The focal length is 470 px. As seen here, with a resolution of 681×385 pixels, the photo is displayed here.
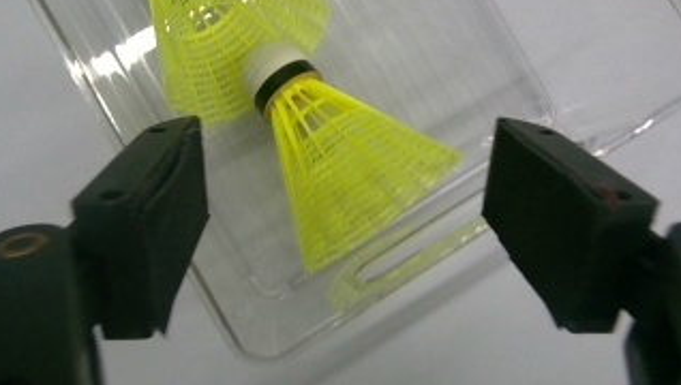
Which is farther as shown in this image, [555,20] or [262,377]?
[555,20]

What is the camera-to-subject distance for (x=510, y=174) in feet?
0.335

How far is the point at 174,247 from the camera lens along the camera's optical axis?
86mm

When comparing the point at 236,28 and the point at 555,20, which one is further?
the point at 555,20

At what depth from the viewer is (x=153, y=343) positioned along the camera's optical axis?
0.183 metres

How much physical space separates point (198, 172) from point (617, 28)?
0.210m

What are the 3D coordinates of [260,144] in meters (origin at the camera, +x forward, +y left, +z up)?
(0.191, 0.033, 0.020)

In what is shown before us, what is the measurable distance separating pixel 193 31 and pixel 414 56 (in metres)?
0.093

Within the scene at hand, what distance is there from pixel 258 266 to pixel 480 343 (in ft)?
0.334

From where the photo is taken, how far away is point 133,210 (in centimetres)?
7.1

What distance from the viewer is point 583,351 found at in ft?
0.696

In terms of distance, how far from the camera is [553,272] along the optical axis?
88mm

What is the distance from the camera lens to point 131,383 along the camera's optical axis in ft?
0.596

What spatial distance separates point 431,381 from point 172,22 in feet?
0.578

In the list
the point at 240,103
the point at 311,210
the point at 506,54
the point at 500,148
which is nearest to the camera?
the point at 500,148

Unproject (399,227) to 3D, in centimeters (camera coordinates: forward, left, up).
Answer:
(20.0, -2.5, -1.5)

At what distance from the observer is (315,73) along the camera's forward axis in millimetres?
164

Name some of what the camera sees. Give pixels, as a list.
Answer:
- clear ribbed plastic tray [619, 41]
